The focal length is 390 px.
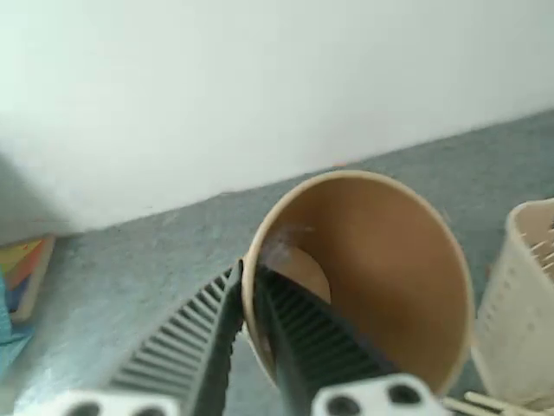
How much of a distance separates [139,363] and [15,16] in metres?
0.379

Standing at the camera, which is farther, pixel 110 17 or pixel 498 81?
pixel 498 81

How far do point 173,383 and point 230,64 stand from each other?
0.364m

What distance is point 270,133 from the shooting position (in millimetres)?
457

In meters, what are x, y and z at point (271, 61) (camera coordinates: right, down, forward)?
(-0.004, -0.149, 0.397)

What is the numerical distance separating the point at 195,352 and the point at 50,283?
0.471 metres

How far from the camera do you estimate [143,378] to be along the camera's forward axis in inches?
3.24

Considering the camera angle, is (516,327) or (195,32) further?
(195,32)

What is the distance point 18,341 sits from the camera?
1.382 ft

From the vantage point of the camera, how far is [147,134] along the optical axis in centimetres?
44.3

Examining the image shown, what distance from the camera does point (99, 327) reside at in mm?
422

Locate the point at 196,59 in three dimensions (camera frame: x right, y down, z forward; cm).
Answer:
(-7.9, -14.8, 38.8)

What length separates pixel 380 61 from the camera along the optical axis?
40.5 centimetres

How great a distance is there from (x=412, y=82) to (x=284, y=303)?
1.256 ft

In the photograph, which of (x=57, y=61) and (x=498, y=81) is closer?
(x=57, y=61)

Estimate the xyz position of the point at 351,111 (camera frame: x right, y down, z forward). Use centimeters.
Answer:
(8.7, -11.1, 44.5)

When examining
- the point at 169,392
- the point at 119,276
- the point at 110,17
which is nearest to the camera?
the point at 169,392

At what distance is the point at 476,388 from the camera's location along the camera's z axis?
30.5 centimetres

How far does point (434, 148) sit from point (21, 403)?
1.705 feet

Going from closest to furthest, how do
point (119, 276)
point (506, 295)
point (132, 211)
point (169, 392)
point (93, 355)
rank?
point (169, 392) < point (506, 295) < point (93, 355) < point (119, 276) < point (132, 211)

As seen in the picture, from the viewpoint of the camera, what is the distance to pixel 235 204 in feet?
1.601

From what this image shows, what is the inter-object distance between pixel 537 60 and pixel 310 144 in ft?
0.843

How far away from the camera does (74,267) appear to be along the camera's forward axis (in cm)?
48.8
